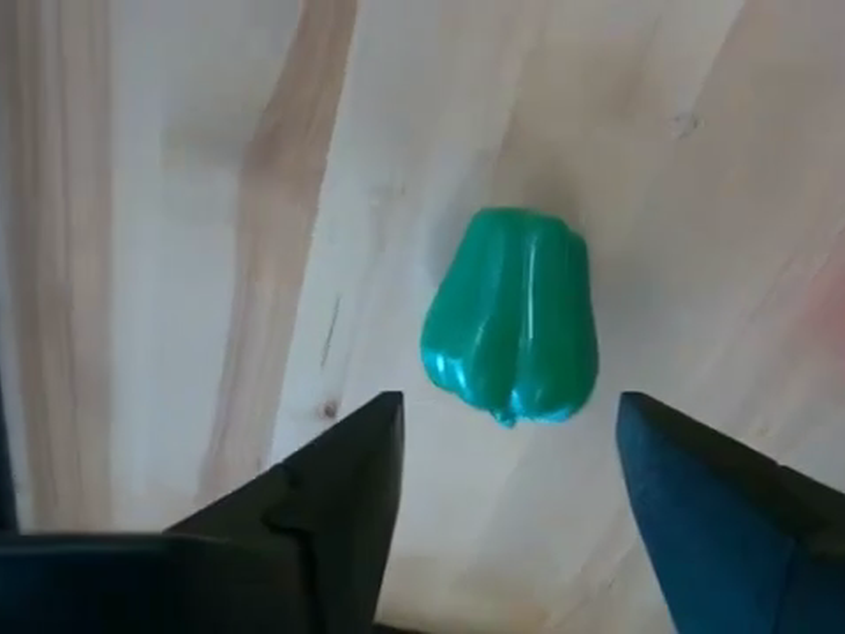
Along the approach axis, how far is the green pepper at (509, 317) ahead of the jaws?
About 3.3 centimetres along the axis.
